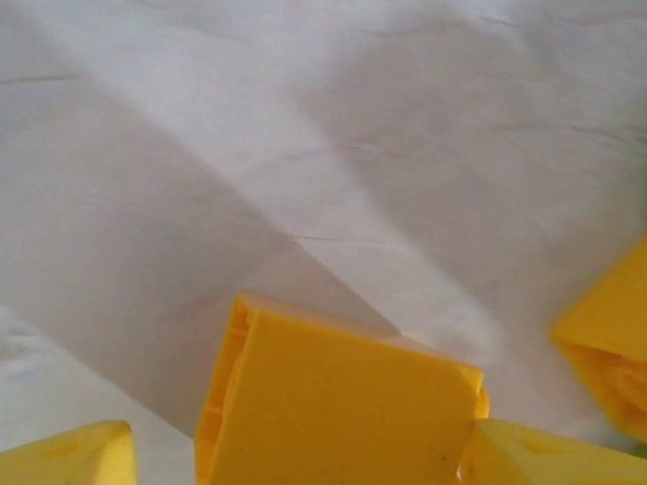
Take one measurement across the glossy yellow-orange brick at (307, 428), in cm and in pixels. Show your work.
Actual size ≈ 4.2 cm
Edge pixels: (207, 401), (456, 469)
Apparent size = √((456 - 207)² + (469 - 401)²) = 258 px
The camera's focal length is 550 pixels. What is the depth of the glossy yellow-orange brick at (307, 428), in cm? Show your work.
Depth = focal length · actual size / apparent size = 550 · 4.2 / 258 = 9.0 cm
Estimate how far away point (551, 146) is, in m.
0.124
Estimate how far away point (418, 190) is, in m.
0.118
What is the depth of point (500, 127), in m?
0.122
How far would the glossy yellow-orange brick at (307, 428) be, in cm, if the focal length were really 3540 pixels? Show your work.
Depth = focal length · actual size / apparent size = 3540 · 4.2 / 258 = 57.6 cm
